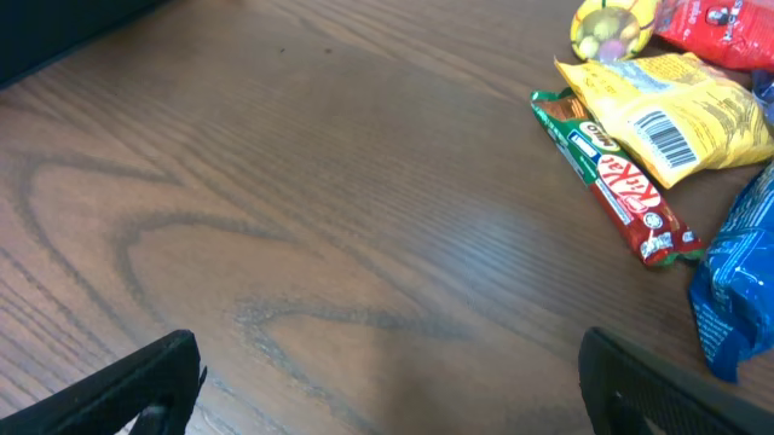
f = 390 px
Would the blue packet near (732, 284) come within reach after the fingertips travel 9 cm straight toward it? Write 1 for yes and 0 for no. 0
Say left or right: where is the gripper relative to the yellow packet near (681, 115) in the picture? left
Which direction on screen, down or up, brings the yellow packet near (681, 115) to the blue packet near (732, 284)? down
